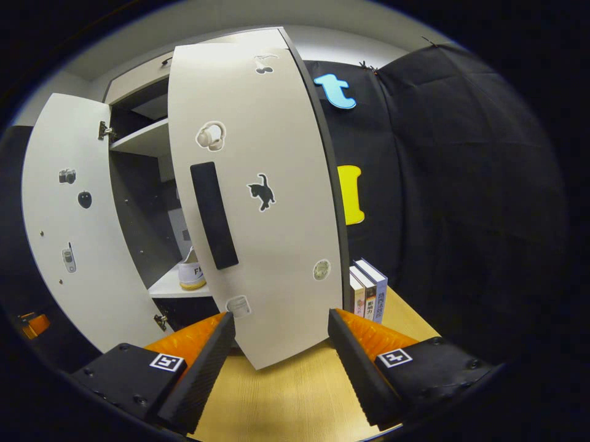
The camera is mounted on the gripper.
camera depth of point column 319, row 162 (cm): 33.1
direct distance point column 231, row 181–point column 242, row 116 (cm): 12.1
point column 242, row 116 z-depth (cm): 25.5
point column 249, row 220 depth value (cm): 27.9
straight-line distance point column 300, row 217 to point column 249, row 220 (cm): 8.7
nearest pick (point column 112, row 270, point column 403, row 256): point column 112, row 270
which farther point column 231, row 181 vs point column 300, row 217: point column 300, row 217
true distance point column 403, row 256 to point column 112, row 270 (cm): 121.4
